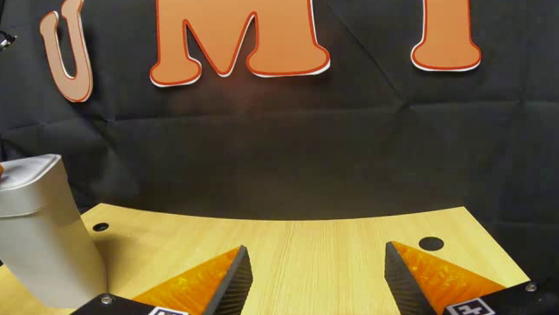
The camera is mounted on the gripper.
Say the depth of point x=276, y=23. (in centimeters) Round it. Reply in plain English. Seen from the camera, point x=276, y=23 lies at a depth of 45 cm.
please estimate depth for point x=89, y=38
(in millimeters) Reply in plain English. Relative to the camera, point x=89, y=38 sits at a depth of 494 mm.
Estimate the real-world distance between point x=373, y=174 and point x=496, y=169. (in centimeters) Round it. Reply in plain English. Point x=373, y=174 and point x=496, y=169 are 34 cm apart.
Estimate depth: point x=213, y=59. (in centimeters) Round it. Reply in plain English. From the viewpoint of this photo, point x=213, y=59 is 49 cm away.
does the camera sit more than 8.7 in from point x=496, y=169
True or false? True.
